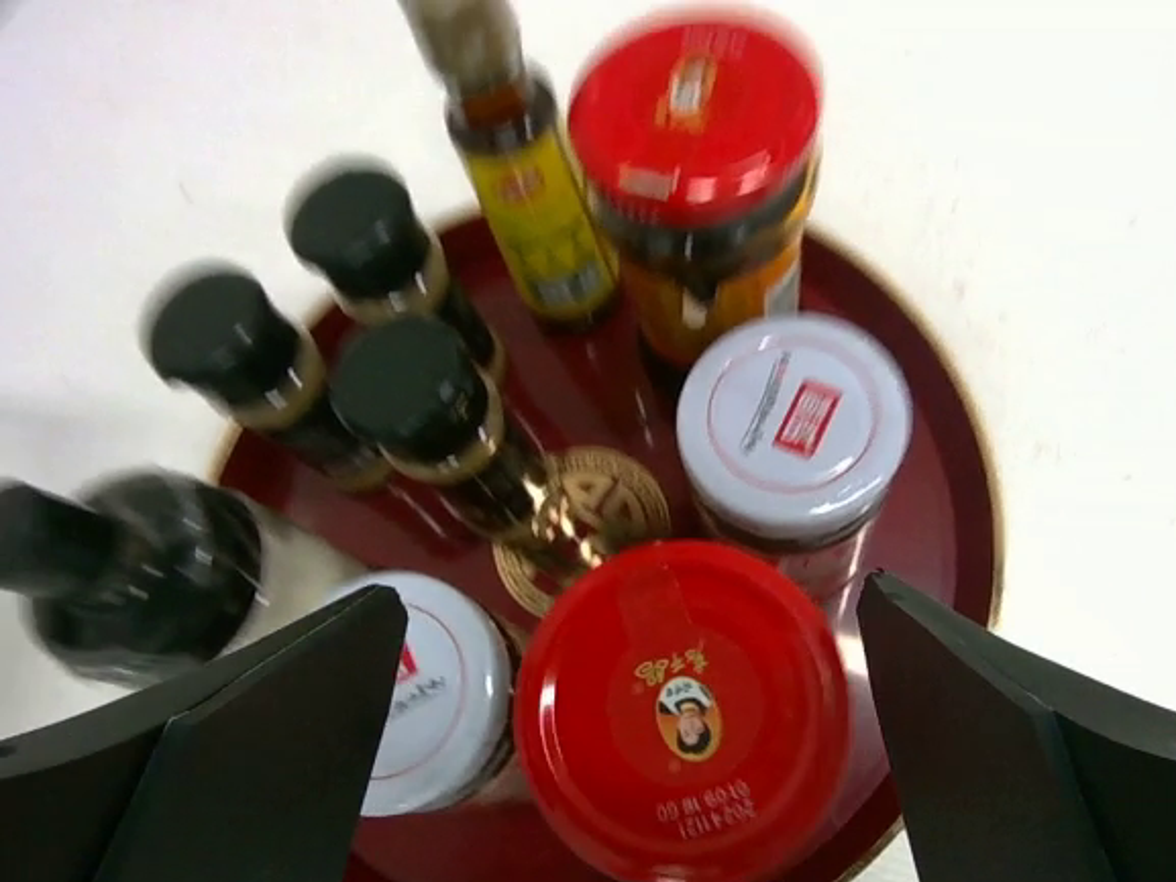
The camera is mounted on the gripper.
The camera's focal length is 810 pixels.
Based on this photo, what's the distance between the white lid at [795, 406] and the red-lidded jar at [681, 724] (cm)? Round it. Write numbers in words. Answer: Nine centimetres
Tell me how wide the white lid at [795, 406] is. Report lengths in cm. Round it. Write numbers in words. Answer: Six centimetres
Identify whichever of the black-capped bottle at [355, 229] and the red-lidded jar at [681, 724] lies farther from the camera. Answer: The black-capped bottle
